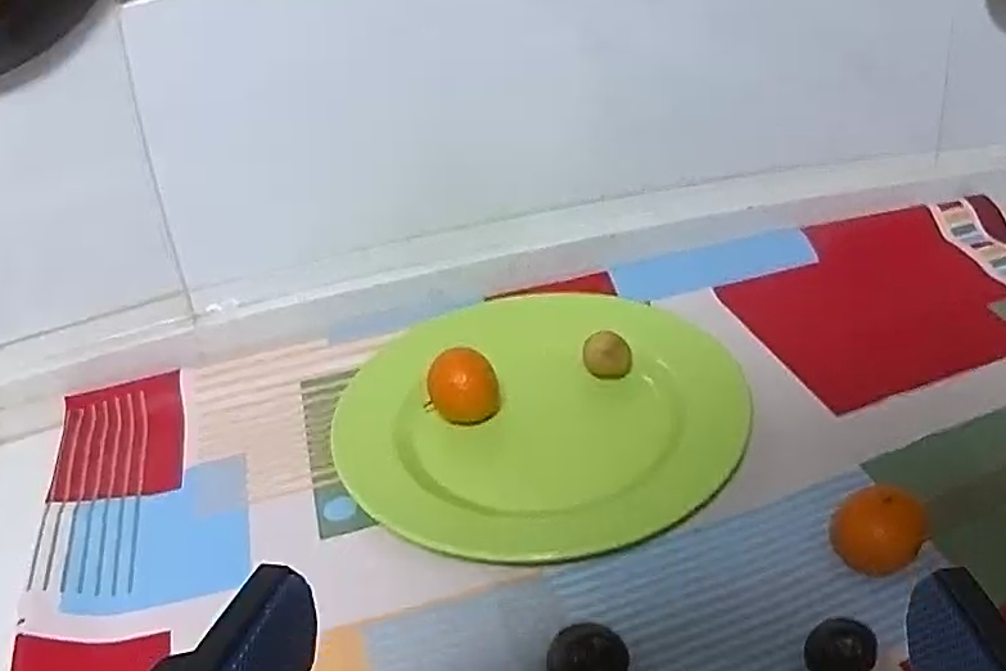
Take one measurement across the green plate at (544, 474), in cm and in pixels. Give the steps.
Physical size ≈ 21.7 cm
Opposite edges: (330, 437), (753, 420)
Apparent size = sqrt((753 - 330)^2 + (437 - 420)^2) = 423 px
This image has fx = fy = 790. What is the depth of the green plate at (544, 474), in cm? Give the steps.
Distance = focal length * physical size / apparent size = 790 * 21.7 / 423 = 40.5 cm
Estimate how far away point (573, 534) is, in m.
0.34
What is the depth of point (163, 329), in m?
0.44
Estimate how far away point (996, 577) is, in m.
0.32
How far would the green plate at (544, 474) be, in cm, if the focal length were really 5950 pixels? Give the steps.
Distance = focal length * physical size / apparent size = 5950 * 21.7 / 423 = 305.2 cm
